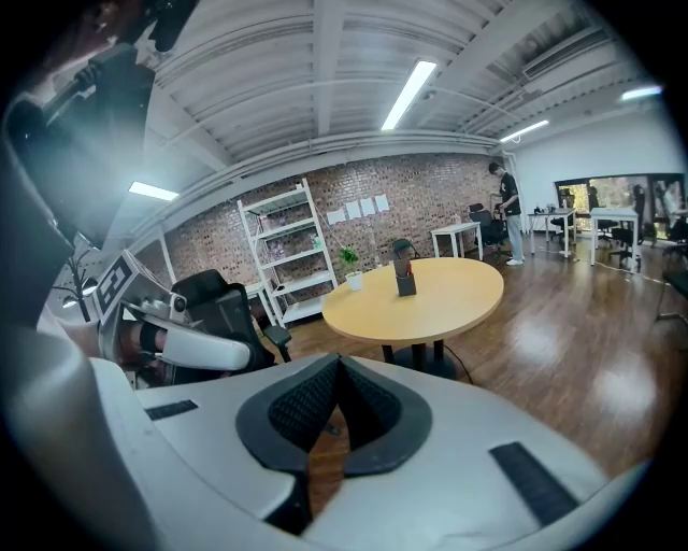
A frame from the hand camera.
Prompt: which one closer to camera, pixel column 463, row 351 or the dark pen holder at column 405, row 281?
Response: dark pen holder at column 405, row 281

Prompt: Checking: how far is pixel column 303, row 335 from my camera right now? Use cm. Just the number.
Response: 202

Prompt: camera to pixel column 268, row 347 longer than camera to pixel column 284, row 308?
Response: No

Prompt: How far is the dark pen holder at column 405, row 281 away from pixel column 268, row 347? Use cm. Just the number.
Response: 202

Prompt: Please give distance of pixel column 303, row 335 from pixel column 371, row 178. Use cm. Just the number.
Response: 277

